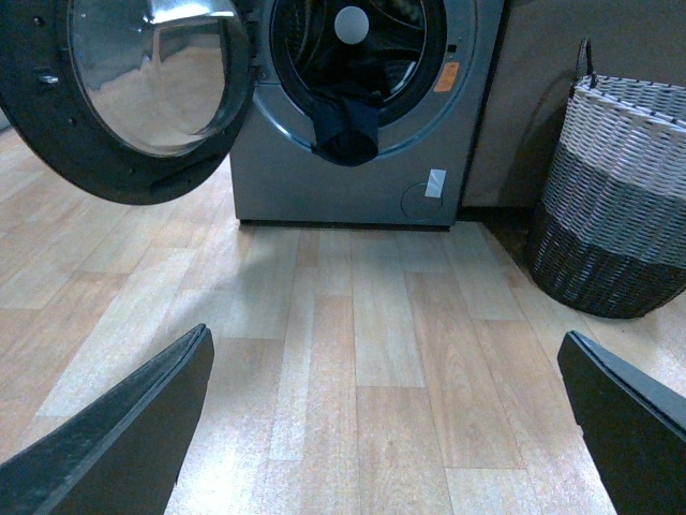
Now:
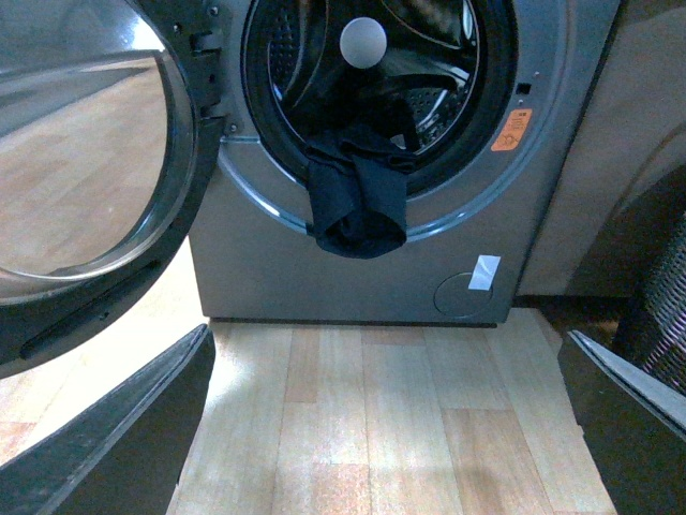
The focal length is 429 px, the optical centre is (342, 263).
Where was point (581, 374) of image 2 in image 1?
on the gripper
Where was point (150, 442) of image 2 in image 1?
on the gripper
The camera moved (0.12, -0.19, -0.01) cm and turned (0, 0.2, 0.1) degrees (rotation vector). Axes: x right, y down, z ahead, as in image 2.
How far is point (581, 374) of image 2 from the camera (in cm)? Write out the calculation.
Same point in image 1: it moves with the camera, so can't triangulate
Depth ≈ 9.2 cm
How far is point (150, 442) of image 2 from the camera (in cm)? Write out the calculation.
Same point in image 1: it moves with the camera, so can't triangulate
Depth ≈ 7.5 cm
